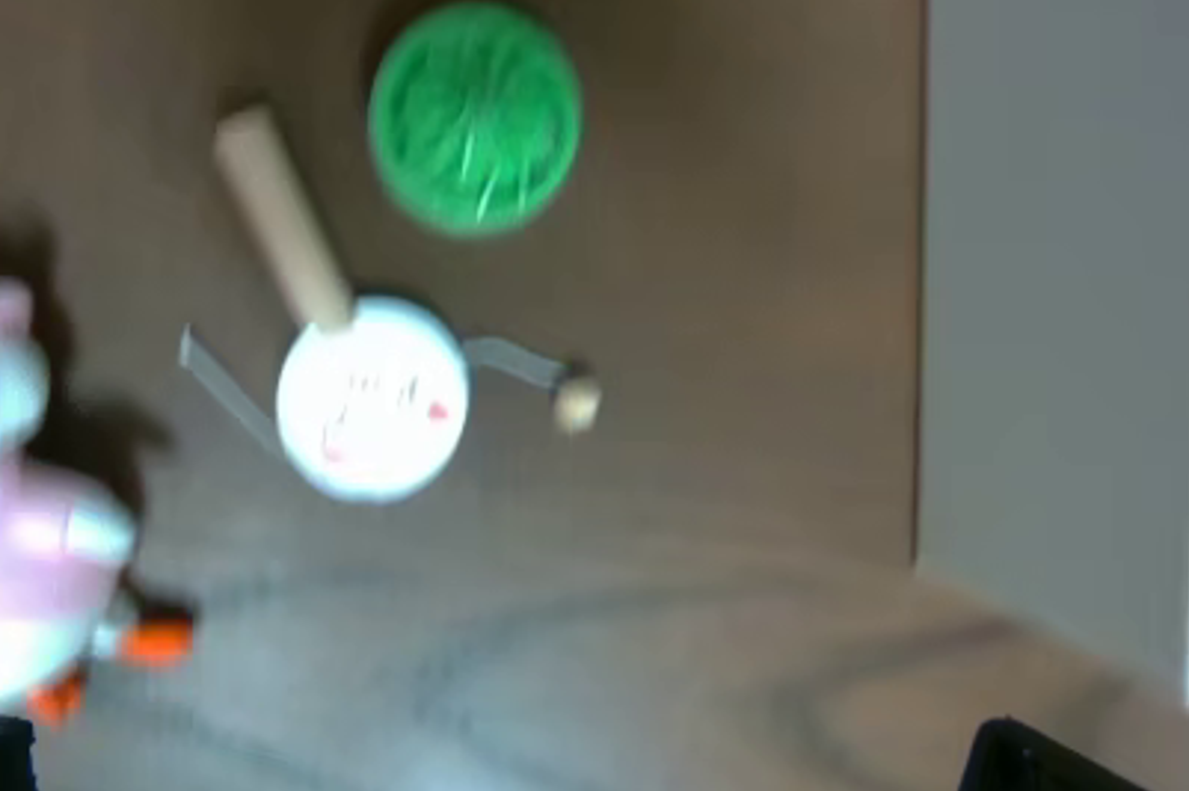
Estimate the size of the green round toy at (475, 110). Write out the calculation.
Actual size ≈ 5.4 cm
Endpoints: (475, 4), (475, 235)
Apparent size = 235 - 4 = 231 px
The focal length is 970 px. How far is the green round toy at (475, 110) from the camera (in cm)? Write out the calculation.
Distance from the camera = focal length × actual size / apparent size = 970 × 5.4 / 231 = 22.7 cm
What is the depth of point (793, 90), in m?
0.267
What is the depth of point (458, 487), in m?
0.270
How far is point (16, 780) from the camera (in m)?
0.092
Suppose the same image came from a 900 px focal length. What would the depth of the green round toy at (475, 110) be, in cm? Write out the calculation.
Distance from the camera = focal length × actual size / apparent size = 900 × 5.4 / 231 = 21.0 cm
